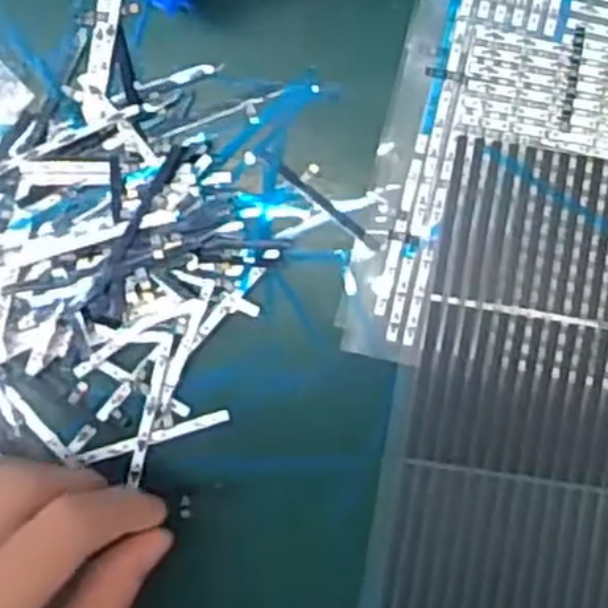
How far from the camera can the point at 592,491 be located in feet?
1.109

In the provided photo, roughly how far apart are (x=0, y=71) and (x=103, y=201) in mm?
62

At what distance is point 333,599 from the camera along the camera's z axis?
370mm

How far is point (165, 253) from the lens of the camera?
1.105ft

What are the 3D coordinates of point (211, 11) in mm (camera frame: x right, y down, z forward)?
(-35, -112, 338)

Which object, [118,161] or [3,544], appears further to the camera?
[118,161]

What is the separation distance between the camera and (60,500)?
297mm

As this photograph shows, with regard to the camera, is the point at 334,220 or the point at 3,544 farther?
the point at 334,220

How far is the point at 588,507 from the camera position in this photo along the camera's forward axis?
1.115 ft

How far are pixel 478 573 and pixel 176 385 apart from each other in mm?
134

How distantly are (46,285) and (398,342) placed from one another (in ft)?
0.422

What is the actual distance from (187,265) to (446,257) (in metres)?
0.095

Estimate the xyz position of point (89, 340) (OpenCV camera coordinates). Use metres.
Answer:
(-0.077, 0.012, 0.345)

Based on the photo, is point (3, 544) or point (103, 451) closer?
point (3, 544)

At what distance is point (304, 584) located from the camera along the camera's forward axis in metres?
0.375

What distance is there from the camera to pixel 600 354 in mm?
327

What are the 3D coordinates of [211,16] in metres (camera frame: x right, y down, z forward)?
(-0.035, -0.110, 0.338)

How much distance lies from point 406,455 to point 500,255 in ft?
0.274

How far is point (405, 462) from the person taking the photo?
0.343m

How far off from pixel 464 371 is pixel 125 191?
0.141m

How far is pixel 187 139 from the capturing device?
0.336 meters
